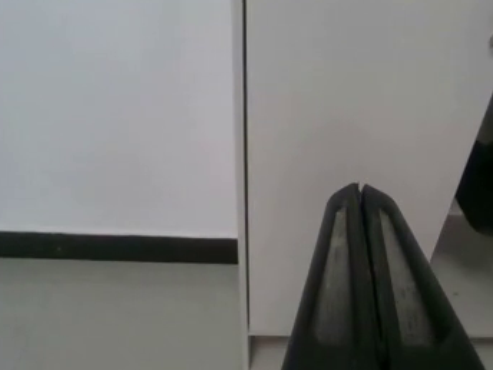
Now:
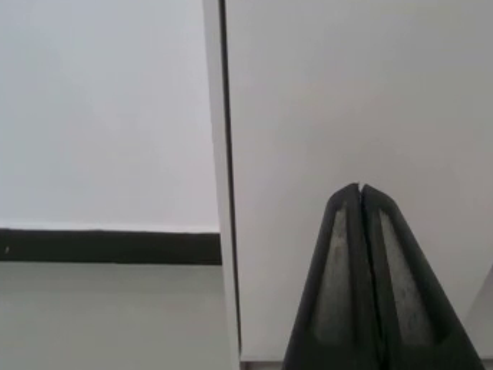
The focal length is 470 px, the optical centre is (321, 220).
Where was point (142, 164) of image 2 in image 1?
[172, 185]
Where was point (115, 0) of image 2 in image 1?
[161, 70]
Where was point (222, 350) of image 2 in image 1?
[233, 331]
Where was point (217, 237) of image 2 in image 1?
[229, 240]
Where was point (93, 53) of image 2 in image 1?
[142, 105]
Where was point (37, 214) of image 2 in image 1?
[86, 222]
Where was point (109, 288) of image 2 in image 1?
[142, 281]
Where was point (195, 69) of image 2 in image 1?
[217, 117]
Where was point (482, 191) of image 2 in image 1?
[416, 220]
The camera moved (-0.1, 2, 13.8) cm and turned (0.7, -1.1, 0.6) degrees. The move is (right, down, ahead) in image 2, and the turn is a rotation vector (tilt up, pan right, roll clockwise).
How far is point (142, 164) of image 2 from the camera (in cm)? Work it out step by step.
Same point in image 1: (172, 185)
Lens distortion: small
Corrected for the turn = (172, 185) rotated by (-0.7, 1.1, -0.6) degrees = (182, 192)
Parallax in x = 182 - 142 = 40 px
Pixels from centre = 182 - 321 = -139 px
Depth = (focal length * move right - pixels from centre * move ahead) / parallax = (470 * (-0.1) - (-139) * 13.8) / 40 = (-47 - (-1918.2)) / 40 = 1871.2 / 40 = 46.8 cm
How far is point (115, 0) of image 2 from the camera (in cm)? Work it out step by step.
Same point in image 1: (161, 70)
Lens distortion: small
Corrected for the turn = (161, 70) rotated by (-0.7, 1.1, -0.6) degrees = (170, 79)
Parallax in y = 79 - 0 = 79 px
Pixels from centre = 79 - 220 = -141 px
Depth = (focal length * move down - pixels from centre * move ahead) / parallax = (470 * 2 - (-141) * 13.8) / 79 = (940 - (-1945.8)) / 79 = 2885.8 / 79 = 36.5 cm
